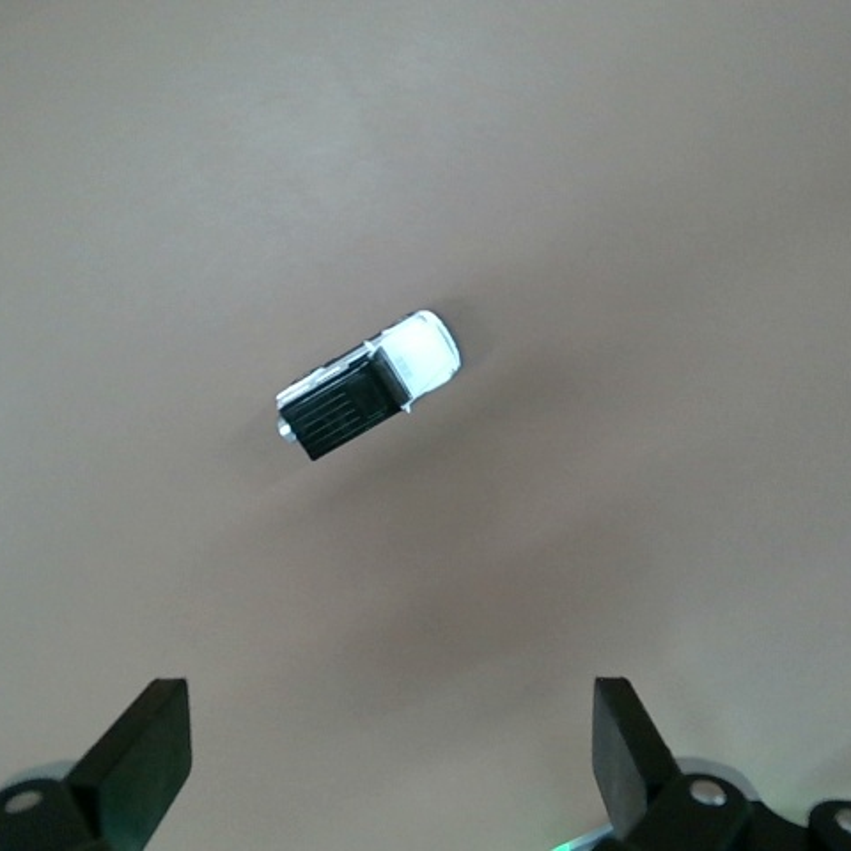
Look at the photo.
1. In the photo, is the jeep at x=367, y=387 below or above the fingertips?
above
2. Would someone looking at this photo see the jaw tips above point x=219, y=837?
yes
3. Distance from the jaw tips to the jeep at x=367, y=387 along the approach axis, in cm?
30.1 centimeters
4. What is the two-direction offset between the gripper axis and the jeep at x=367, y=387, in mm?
36 millimeters to the left and 67 millimeters up
